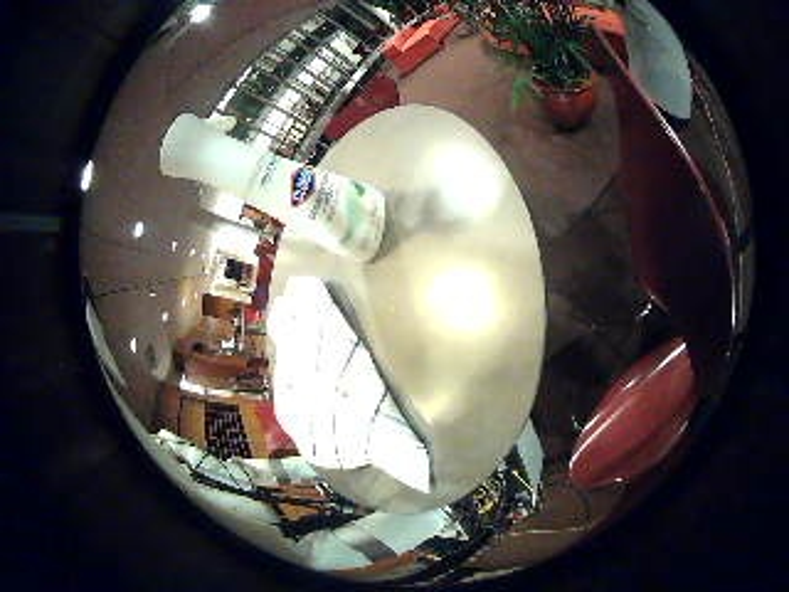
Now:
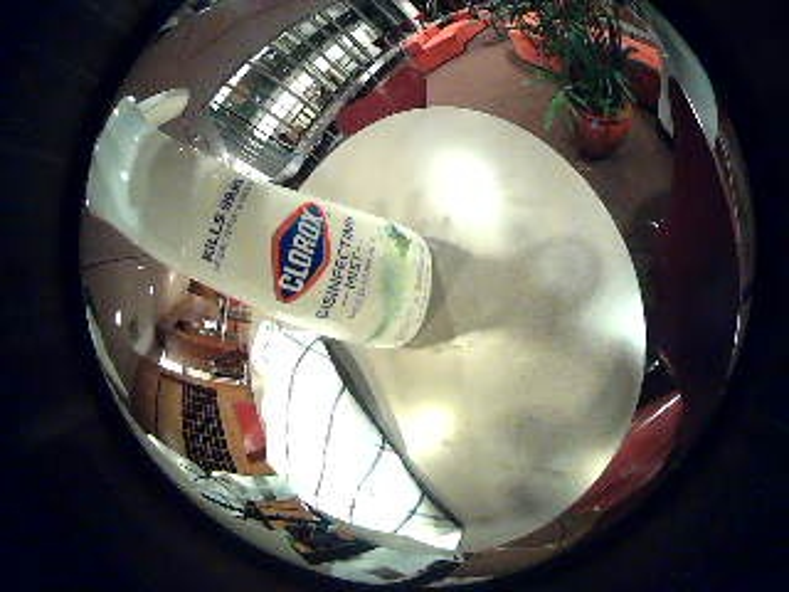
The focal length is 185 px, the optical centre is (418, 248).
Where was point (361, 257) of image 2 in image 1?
[333, 191]
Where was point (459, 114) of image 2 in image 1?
[407, 110]
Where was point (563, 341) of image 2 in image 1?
[459, 225]
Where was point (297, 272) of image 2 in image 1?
[300, 193]
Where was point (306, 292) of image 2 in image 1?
[305, 203]
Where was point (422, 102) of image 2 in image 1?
[397, 102]
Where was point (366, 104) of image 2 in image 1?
[351, 112]
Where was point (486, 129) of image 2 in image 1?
[421, 116]
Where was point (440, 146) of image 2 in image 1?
[393, 135]
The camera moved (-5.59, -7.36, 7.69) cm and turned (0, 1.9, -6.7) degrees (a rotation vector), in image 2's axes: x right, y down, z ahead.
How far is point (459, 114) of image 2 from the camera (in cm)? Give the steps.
Same point in image 1: (407, 110)
Lens distortion: too large to triangulate
Depth ≈ 21.1 cm
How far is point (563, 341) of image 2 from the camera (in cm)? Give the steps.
Same point in image 1: (459, 225)
Lens distortion: too large to triangulate
Depth ≈ 8.7 cm
